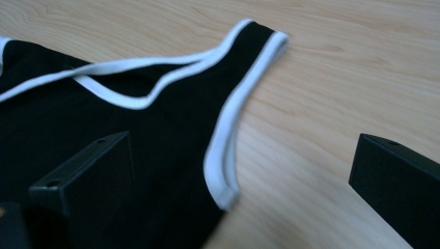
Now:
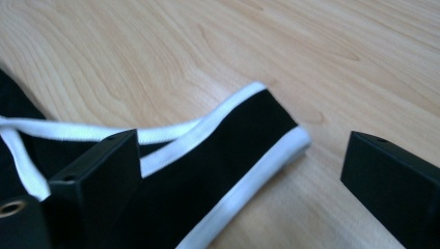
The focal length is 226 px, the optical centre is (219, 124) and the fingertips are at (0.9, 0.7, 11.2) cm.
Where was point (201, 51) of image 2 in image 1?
[200, 19]
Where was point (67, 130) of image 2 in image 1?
[136, 62]
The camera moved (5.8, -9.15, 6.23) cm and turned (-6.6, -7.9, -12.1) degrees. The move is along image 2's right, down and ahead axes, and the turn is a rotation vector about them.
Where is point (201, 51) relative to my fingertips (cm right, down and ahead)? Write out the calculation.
In image 1: (200, 19)
Lens distortion: small
Without the rotation = (200, 19) rotated by (6.6, 7.9, 12.1) degrees = (258, -13)
Disparity in y = -13 - 51 = -64 px
Pixels from centre = -13 - 124 = -137 px
Depth = (focal length · move down - pixels from centre · move ahead) / disparity = (226 · (-9.15) - (-137) · 6.23) / (-64) = (-2067.9 - (-853.51)) / (-64) = -1214.39 / (-64) = 19.0 cm
Right of the camera = (x - centre x) · depth / focal length = (201 - 219) · 19.0 / 226 = -1.5 cm
Down from the camera = (y - centre y) · depth / focal length = (51 - 124) · 19.0 / 226 = -6.1 cm
Offset = (right, down, depth) - fingertips = (-1.5, -6.1, 19.0) - (0.9, 0.7, 11.2) = (-2.4, -6.8, 7.8) cm
Between the fingers? no
